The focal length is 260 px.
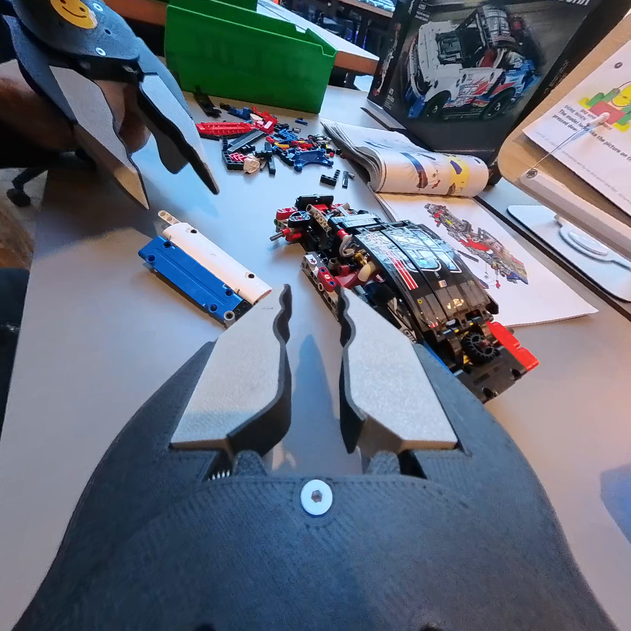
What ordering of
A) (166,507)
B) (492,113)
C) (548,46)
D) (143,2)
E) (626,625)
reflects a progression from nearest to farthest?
(166,507), (626,625), (548,46), (492,113), (143,2)

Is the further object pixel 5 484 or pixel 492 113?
pixel 492 113

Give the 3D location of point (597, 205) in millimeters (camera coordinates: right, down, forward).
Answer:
(353, -137, 332)

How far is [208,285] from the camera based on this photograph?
20.2 cm

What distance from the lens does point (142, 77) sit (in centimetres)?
22.3

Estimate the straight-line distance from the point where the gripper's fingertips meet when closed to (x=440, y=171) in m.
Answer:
0.359

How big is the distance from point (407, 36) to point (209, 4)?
0.426 metres

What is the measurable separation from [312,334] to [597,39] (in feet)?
1.876

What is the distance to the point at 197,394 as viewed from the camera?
0.075m

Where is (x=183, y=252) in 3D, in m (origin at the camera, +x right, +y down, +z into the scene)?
(-0.105, -0.050, 0.209)

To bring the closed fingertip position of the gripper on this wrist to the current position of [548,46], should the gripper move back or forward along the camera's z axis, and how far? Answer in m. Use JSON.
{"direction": "forward", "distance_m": 0.229}

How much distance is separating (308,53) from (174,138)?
0.404 meters

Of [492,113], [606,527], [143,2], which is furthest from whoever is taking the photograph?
[143,2]

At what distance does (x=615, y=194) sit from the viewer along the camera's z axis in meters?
0.316

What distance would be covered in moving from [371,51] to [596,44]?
3.389m

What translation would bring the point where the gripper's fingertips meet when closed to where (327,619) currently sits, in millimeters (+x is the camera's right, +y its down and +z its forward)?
(2, 57, -116)

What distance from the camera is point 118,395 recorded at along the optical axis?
156 millimetres

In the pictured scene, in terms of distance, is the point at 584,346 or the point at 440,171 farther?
the point at 440,171

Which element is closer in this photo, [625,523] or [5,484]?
[5,484]

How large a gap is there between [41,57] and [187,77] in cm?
37.2

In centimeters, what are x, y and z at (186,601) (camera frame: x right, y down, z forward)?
(-1.9, 4.1, 3.8)

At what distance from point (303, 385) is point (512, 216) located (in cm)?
48.9

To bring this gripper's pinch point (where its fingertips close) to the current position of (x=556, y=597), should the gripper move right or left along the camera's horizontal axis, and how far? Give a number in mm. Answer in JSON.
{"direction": "right", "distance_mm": 36}

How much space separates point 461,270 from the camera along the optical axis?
195mm

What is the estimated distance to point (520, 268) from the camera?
0.345 m

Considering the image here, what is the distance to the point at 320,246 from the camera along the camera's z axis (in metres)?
0.270

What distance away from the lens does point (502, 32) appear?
0.434 metres
